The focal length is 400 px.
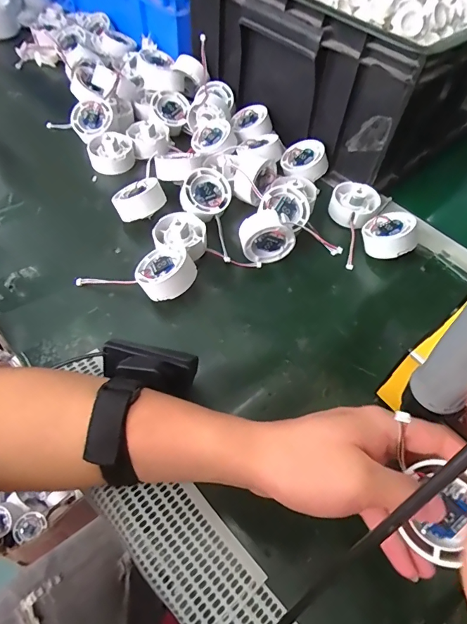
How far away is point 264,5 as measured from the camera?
45.1 centimetres

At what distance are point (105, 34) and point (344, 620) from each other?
806mm

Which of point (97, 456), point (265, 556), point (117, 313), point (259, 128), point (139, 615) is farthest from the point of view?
point (259, 128)

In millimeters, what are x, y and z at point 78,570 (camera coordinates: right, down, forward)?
(-170, 283, 441)

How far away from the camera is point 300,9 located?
1.413ft

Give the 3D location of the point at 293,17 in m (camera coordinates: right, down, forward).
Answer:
(0.065, -0.319, 0.436)

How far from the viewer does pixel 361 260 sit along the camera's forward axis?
442 mm

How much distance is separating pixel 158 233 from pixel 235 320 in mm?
127

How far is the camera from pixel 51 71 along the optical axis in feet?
2.18

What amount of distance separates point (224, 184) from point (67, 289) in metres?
0.20

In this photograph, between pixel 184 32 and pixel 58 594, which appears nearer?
pixel 58 594

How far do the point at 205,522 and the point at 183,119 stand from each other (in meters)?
0.49

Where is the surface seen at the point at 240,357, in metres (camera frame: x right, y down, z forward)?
(0.006, 0.040, 0.358)

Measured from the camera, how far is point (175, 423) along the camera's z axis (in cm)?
25.0

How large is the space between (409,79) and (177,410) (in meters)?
0.37

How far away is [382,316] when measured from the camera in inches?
15.52

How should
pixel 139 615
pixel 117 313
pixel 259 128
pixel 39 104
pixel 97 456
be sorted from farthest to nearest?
pixel 39 104, pixel 259 128, pixel 139 615, pixel 117 313, pixel 97 456

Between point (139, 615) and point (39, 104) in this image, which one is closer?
point (139, 615)

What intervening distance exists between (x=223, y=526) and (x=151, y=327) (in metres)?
0.18

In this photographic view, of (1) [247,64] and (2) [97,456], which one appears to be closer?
(2) [97,456]

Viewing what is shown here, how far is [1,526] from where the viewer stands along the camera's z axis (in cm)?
73.0

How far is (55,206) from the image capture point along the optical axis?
47.0 centimetres

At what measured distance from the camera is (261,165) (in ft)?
1.45
